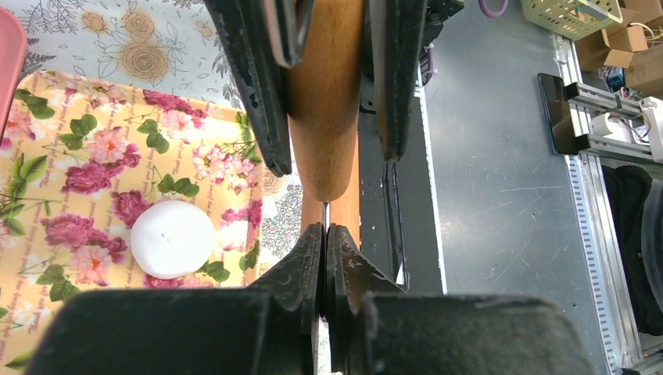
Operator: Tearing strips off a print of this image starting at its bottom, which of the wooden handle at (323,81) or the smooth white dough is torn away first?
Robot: the smooth white dough
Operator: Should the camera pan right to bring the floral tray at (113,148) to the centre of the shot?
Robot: no
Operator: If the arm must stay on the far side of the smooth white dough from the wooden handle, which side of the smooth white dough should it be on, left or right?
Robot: left
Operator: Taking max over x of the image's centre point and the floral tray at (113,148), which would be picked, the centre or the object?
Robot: the centre
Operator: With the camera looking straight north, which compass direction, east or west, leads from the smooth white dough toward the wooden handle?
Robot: east
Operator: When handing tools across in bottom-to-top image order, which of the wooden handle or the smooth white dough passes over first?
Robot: the smooth white dough
